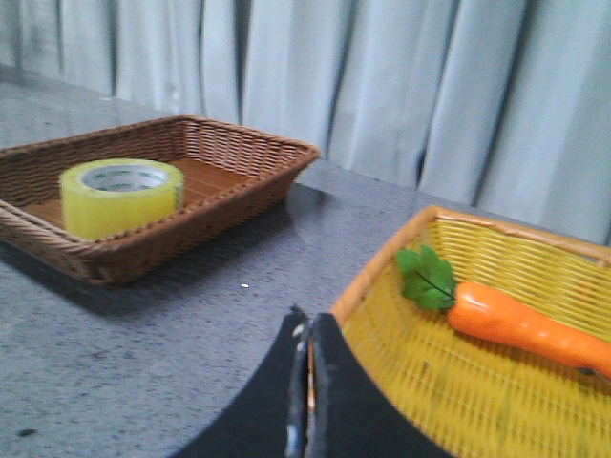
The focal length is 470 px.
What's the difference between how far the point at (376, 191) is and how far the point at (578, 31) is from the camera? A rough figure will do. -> 133 millimetres
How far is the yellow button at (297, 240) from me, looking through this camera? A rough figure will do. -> No yellow button visible
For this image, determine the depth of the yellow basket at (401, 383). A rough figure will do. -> 314 millimetres
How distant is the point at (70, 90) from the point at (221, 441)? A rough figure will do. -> 1098 millimetres
